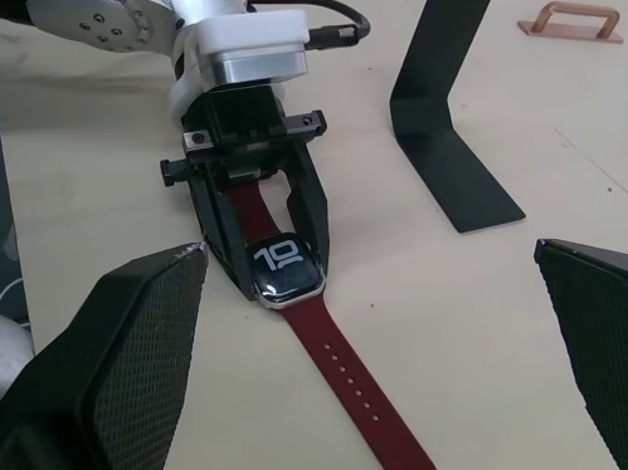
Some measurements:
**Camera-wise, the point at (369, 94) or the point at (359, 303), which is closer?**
The point at (359, 303) sits closer.

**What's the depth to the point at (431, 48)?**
Approximately 332 millimetres.

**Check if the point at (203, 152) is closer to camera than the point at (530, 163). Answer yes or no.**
Yes

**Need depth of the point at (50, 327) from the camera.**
Depth: 228 millimetres.

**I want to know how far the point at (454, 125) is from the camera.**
The depth is 396 millimetres.

